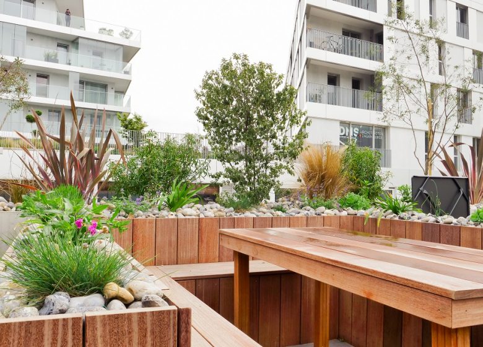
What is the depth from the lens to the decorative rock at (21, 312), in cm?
96.4
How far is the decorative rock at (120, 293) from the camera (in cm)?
107.7
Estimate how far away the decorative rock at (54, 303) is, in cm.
98.1
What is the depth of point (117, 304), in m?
1.024
